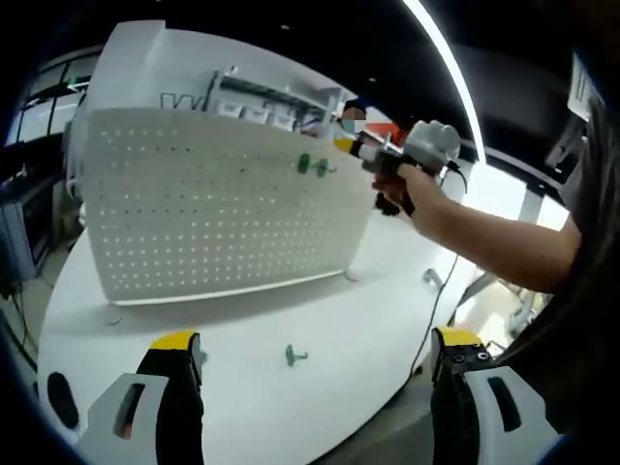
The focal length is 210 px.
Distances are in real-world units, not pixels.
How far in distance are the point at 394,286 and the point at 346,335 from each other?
353mm

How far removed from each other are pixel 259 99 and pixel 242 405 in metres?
3.01

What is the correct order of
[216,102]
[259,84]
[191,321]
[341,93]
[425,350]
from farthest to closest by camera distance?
[341,93] → [259,84] → [216,102] → [425,350] → [191,321]

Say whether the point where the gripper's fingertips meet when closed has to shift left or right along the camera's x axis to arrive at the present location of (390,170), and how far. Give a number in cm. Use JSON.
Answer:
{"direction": "right", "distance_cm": 11.5}

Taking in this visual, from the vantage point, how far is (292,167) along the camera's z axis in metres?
0.40

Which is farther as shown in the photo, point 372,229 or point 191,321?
point 372,229

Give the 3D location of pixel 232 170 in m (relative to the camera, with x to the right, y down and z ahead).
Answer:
(-0.142, -0.115, 0.327)

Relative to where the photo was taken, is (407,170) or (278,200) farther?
(278,200)

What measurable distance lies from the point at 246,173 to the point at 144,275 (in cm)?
28.2

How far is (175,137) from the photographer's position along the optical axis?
0.783 ft

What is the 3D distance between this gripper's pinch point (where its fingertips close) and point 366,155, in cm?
24.9

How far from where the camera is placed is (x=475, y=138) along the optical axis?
2.84 meters

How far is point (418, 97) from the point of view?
8.759 ft

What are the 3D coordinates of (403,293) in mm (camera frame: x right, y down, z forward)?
(319, 199, 662)

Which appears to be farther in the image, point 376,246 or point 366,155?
point 376,246

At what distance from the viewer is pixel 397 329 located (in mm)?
472

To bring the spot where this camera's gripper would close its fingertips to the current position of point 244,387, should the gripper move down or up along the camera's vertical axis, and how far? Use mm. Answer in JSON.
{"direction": "down", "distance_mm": 188}

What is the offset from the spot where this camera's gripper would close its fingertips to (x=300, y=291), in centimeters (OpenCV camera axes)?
(-3.1, 9.4, 41.3)

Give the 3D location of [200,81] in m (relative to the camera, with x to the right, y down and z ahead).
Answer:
(-1.422, -1.945, 1.732)

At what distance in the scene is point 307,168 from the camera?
0.42 meters

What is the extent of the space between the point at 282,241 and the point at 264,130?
0.817 ft

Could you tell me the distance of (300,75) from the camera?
7.975 ft

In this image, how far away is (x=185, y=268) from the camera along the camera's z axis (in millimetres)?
348

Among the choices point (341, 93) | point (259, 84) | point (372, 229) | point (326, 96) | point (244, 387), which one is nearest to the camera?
point (244, 387)

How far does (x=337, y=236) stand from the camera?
0.59 m

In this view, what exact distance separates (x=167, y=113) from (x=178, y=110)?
0.064 ft

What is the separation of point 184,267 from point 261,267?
0.589 feet
